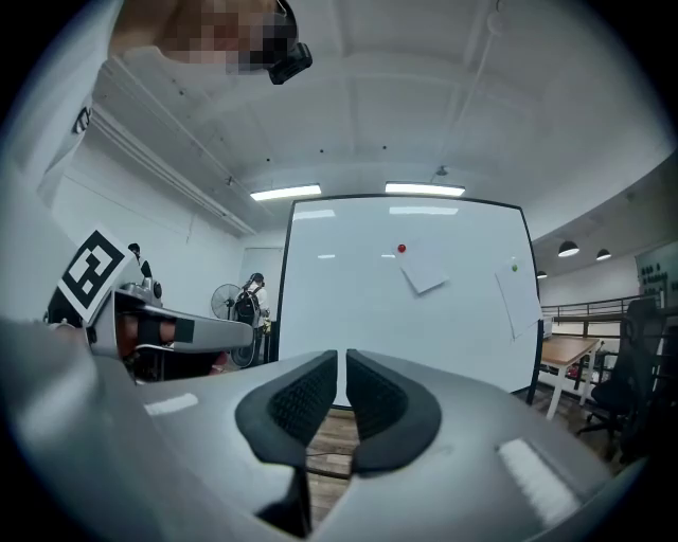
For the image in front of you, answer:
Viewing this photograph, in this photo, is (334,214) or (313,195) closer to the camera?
(334,214)

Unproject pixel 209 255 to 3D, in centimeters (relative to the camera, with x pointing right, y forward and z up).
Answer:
(-248.7, 257.1, 29.4)

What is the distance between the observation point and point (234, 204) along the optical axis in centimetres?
286.1

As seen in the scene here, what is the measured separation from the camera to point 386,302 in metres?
0.549

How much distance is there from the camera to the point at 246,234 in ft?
11.273

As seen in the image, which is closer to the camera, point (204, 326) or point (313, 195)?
point (204, 326)

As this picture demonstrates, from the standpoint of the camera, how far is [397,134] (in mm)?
1940

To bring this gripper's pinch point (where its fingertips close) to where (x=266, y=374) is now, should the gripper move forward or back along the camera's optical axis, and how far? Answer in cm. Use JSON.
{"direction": "back", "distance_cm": 4.0}

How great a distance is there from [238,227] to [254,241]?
1.582 ft

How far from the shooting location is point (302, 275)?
62.4 cm

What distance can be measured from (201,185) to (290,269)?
9.841 ft

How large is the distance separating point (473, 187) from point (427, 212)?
11.581ft

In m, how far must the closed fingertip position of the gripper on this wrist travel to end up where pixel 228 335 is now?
0.096

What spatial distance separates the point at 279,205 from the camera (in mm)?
3163

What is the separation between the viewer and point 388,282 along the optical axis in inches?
22.19

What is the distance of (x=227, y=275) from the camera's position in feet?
9.873

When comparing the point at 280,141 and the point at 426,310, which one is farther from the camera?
the point at 280,141

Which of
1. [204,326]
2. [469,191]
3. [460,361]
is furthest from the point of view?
[469,191]

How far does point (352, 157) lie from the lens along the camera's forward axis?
2.430 metres

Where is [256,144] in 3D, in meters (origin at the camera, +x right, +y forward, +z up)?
(-1.393, 2.120, 2.146)

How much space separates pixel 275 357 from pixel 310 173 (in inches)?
124.57

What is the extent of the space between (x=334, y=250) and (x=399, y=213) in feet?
1.020

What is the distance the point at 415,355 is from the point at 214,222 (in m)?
3.705

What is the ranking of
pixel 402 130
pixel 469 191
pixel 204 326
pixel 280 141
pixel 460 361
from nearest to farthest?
1. pixel 204 326
2. pixel 460 361
3. pixel 402 130
4. pixel 280 141
5. pixel 469 191

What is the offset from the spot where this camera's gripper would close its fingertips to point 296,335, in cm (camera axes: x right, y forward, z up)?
(-15.7, 47.0, -19.2)

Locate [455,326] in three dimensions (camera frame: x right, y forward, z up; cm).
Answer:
(41.5, 48.5, -20.0)

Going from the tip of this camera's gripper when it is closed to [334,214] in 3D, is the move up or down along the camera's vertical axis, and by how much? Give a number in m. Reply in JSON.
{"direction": "up", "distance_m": 0.295}
